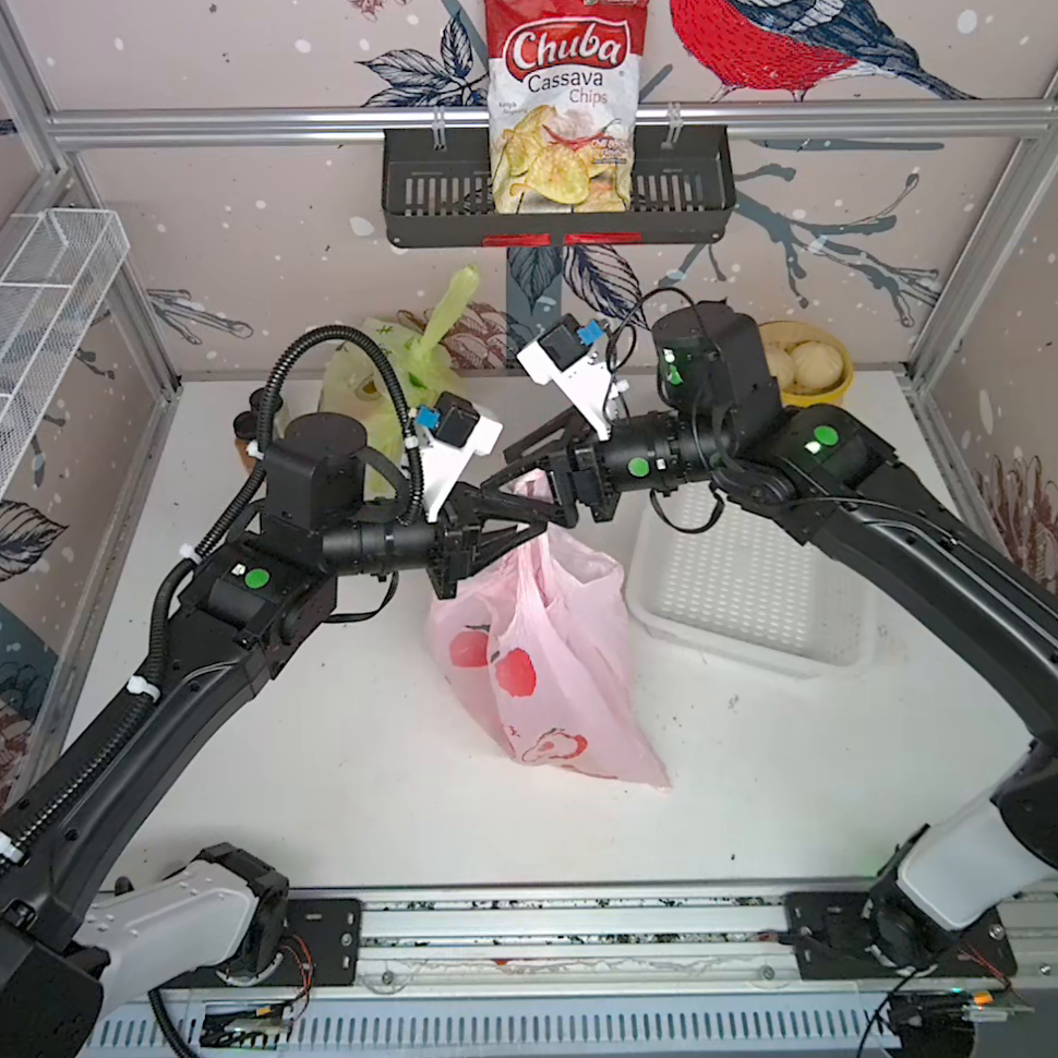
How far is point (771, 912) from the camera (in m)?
0.775
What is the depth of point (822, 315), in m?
1.221
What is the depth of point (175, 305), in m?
1.188
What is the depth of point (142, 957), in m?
0.515
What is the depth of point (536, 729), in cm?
70.3
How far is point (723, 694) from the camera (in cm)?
90.3
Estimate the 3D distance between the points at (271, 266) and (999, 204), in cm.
99.1
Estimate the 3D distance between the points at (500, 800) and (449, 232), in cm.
63.5
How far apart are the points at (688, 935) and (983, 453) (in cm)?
77.7
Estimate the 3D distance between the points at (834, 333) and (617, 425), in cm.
78.2
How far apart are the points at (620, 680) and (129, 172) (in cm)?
86.7
